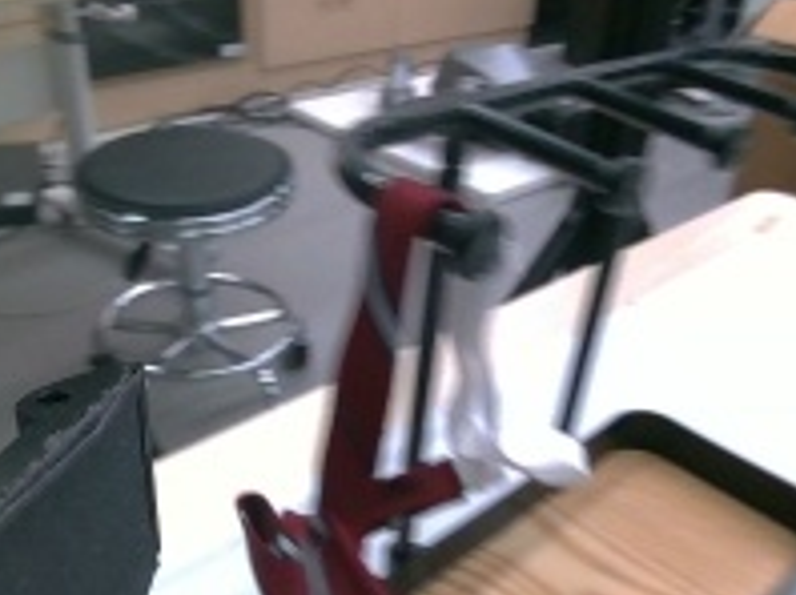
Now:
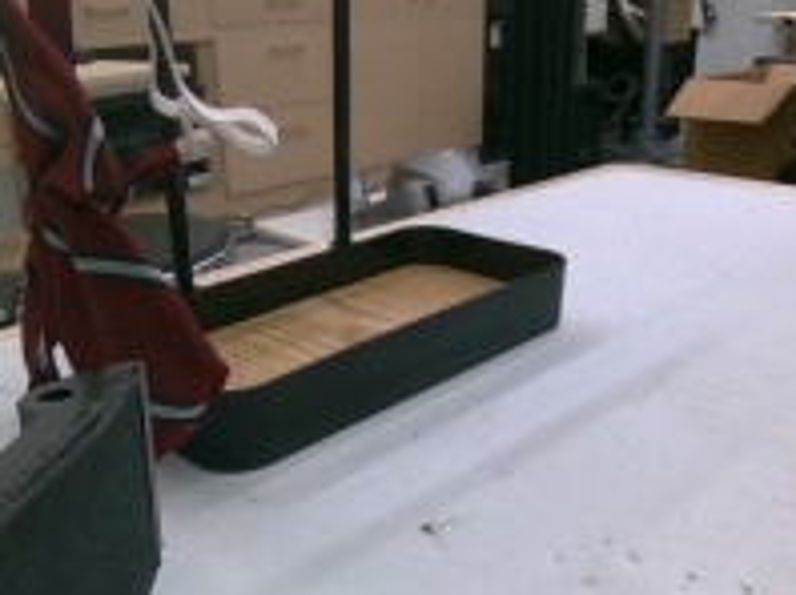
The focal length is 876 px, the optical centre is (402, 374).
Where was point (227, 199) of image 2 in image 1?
[261, 71]
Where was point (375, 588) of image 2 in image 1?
out of view
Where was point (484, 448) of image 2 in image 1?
out of view
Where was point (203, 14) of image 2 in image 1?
out of view
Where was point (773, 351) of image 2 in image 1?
out of view
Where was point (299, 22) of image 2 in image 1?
out of view
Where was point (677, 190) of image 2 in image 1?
out of view
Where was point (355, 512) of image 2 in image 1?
out of view
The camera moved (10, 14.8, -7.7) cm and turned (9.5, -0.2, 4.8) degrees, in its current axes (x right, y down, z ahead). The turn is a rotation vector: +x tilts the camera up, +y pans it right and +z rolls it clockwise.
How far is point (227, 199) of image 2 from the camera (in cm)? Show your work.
Same point in image 1: (261, 71)
Lens distortion: small
With the camera's turn undone = (261, 71) rotated by (-9.5, 0.2, -4.8) degrees = (252, 238)
Shift in y = 238 − 199 = 39 px
Pixels from centre = 238 − 374 = -136 px
Depth = (focal length × move down − pixels from centre × move ahead) ÷ shift = (876 × 14.8 − (-136) × (-7.7)) ÷ 39 = (12964.8 − 1047.2) ÷ 39 = 11917.6 ÷ 39 = 305.6 cm
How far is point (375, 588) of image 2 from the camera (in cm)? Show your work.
Same point in image 1: out of view, so can't triangulate
Estimated depth ≈ 23.7 cm
